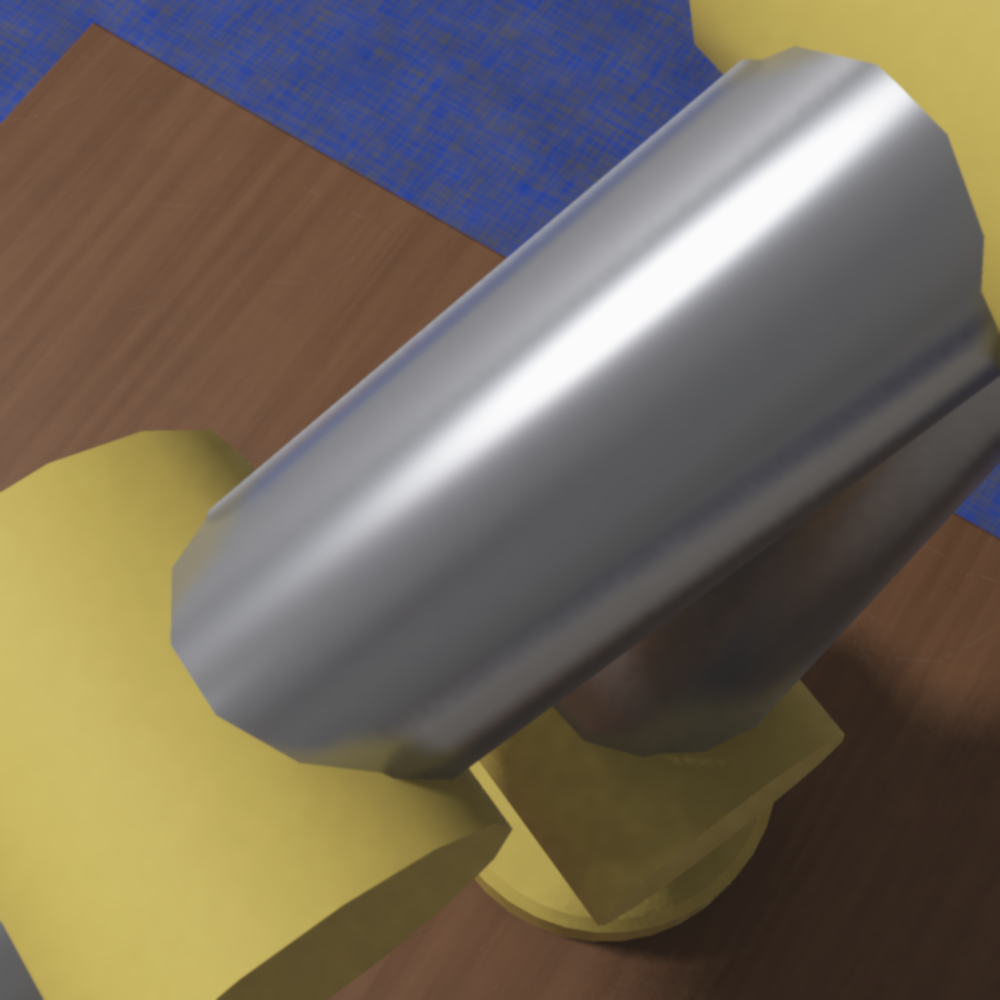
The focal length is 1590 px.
Prompt: The point at column 758, row 829 or the point at column 9, row 540, which one's closer?
Response: the point at column 9, row 540

Prompt: Which lies at a shorter distance from the camera: the point at column 814, row 667 or the point at column 724, row 358?
Response: the point at column 724, row 358

Prompt: Can you tell how far the point at column 202, row 982 is from the camera? Measure in millimeters.
Response: approximately 271 mm

Prompt: distance camera the point at column 621, row 918
Measure in millimeters.
Response: approximately 545 mm

Prompt: If I'm looking through this camera, how far away is the point at column 614, row 925? Measure in millimeters.
Response: approximately 546 mm

